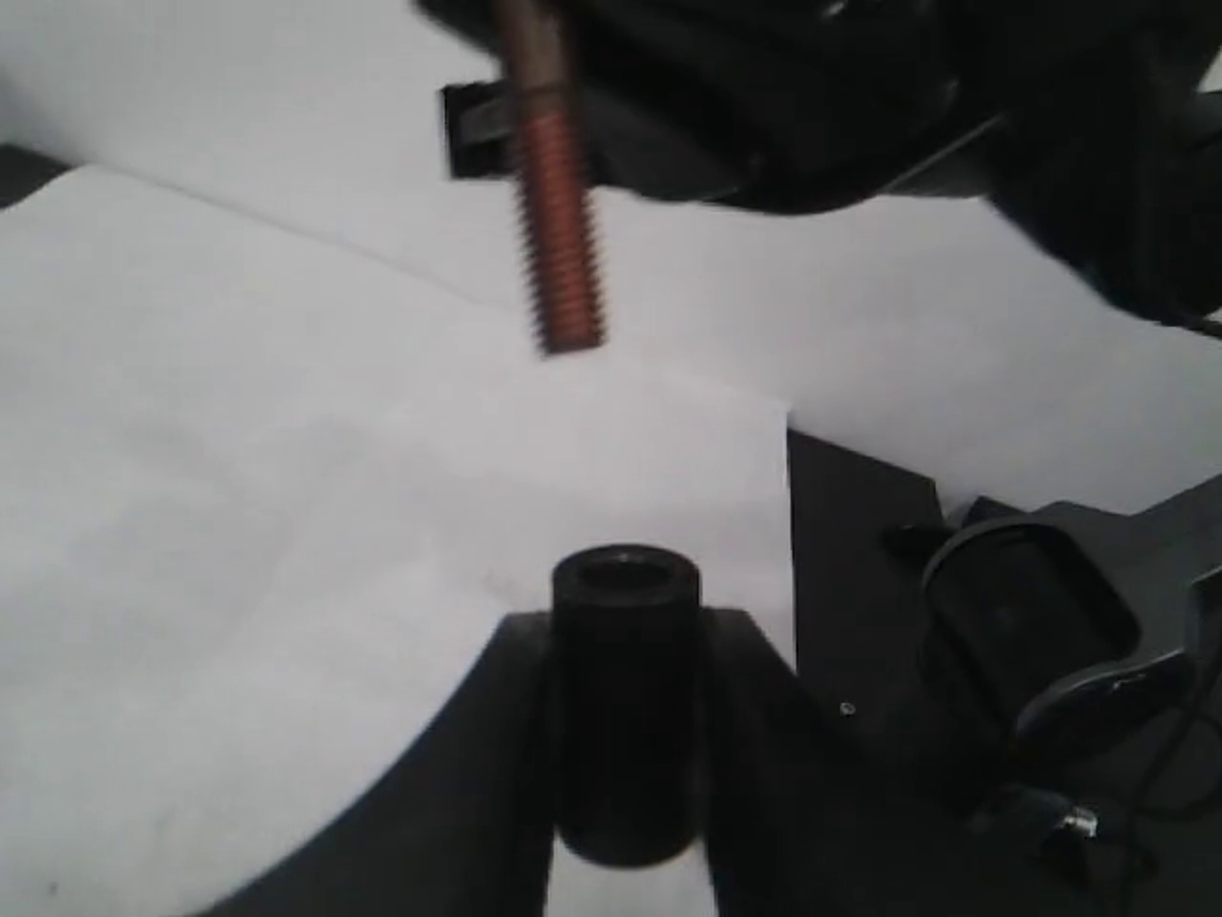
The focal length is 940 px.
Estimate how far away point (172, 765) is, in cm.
40.1
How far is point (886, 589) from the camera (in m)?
0.639
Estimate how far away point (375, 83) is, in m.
0.640
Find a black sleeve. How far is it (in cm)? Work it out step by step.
Pixel: (629, 698)
Edge pixels: (623, 544), (636, 867)
Apparent span = sqrt((636 - 623)**2 + (867 - 544)**2) = 323 px
Physical span ~ 3.5 cm
Distance from the camera = focal length * physical span / apparent span = 940 * 3.5 / 323 = 10.2 cm
